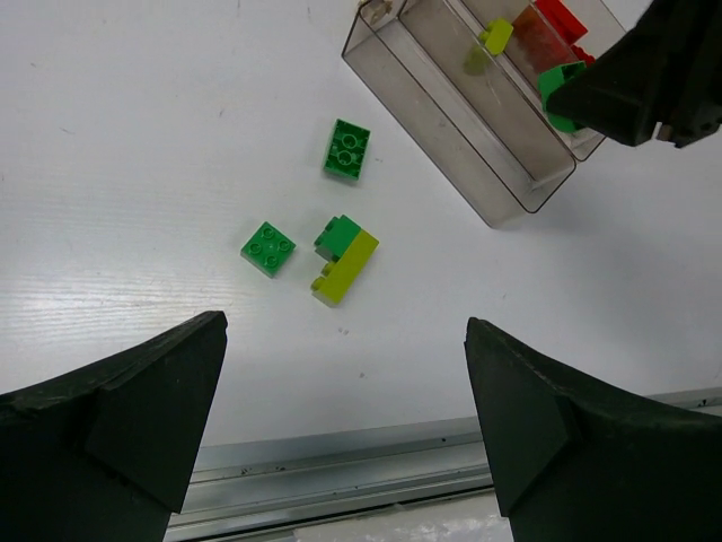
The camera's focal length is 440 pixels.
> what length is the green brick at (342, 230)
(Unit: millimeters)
37
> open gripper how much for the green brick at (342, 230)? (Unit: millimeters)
22
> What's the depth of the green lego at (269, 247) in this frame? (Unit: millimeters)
349
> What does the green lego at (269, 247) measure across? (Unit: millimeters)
31
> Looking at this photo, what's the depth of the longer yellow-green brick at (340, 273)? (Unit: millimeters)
351
